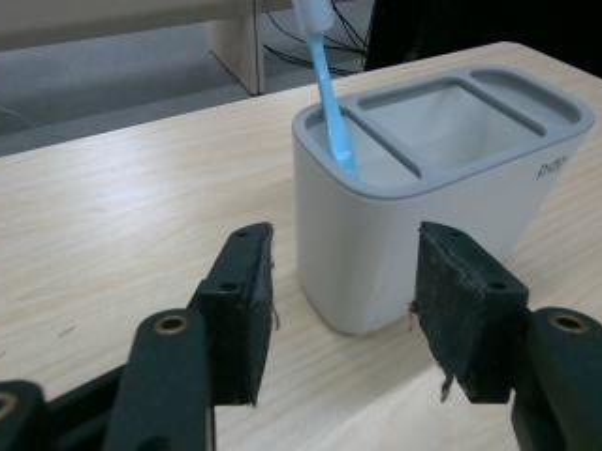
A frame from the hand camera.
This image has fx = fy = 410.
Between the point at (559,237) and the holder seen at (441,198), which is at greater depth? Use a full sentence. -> Comparing the holder seen at (441,198) and the point at (559,237), the more distant object is the point at (559,237).
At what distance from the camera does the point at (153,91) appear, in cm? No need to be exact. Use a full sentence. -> The point at (153,91) sits 182 cm from the camera.
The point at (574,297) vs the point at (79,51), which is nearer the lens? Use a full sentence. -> Comparing the point at (574,297) with the point at (79,51), the nearer to the camera is the point at (574,297).
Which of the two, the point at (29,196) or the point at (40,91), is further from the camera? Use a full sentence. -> Seen from the camera, of the point at (29,196) and the point at (40,91) the further one is the point at (40,91).
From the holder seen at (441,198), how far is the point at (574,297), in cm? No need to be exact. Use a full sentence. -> The point at (574,297) lies at a distance from the holder seen at (441,198) of about 16 cm.
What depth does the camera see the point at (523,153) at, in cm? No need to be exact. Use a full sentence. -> The distance between the lens and the point at (523,153) is 18 cm.
